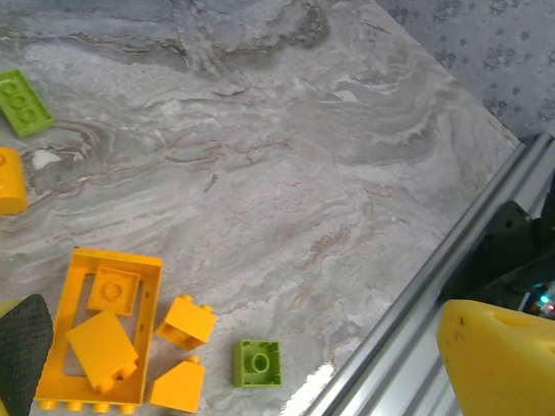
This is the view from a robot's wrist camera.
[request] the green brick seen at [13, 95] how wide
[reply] Somewhere near 3.3 cm.
